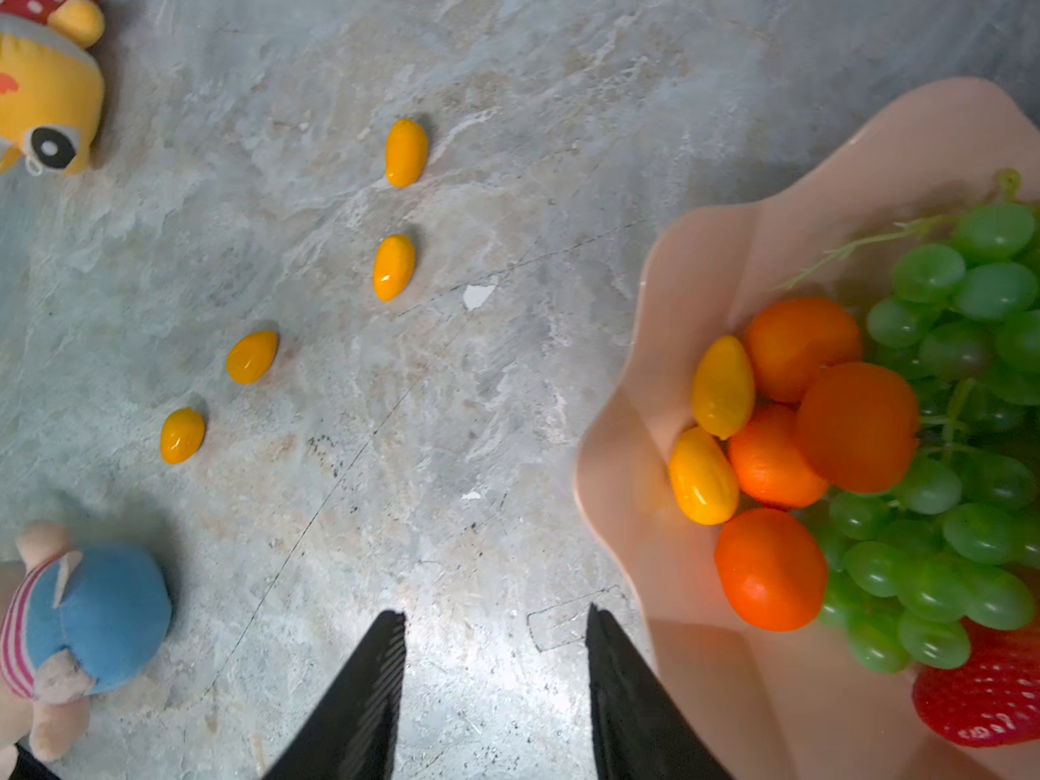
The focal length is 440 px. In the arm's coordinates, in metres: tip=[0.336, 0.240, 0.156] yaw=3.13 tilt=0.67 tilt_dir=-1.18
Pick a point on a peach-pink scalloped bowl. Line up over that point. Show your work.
Peach-pink scalloped bowl: pixel (792, 713)
Where the gripper would land: (568, 528)
Error right in the image ≈ 0.087 m
Error up in the image ≈ -0.053 m
Image right, in the arm's axes = (cos(yaw), sin(yaw)) = (cos(3.13), sin(3.13)) = (-1.000, 0.012)
Image up, in the arm's axes = (-sin(yaw), cos(yaw)) = (-0.012, -1.000)
Move = error right × image right + error up × image up = 0.087 × (-1.000, 0.012) + (-0.053) × (-0.012, -1.000) = (-0.086, 0.054) m
Target = tip + move = (0.336, 0.240) + (-0.086, 0.054) = (0.250, 0.294) m
Distance to move = √((-0.086)² + 0.054²) = 0.102 m
Already lined up (within 0.02 m)? 0.102 ≥ 0.02, so no
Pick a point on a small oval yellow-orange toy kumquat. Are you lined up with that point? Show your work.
Small oval yellow-orange toy kumquat: pixel (722, 394)
Where the gripper would land: (568, 528)
Error right in the image ≈ 0.069 m
Error up in the image ≈ 0.060 m
Image right, in the arm's axes = (cos(yaw), sin(yaw)) = (cos(3.13), sin(3.13)) = (-1.000, 0.012)
Image up, in the arm's axes = (-sin(yaw), cos(yaw)) = (-0.012, -1.000)
Move = error right × image right + error up × image up = 0.069 × (-1.000, 0.012) + 0.060 × (-0.012, -1.000) = (-0.070, -0.059) m
Target = tip + move = (0.336, 0.240) + (-0.070, -0.059) = (0.266, 0.181) m
Distance to move = √((-0.070)² + (-0.059)²) = 0.092 m
Lined up (within 0.02 m)? 0.092 ≥ 0.02, so no
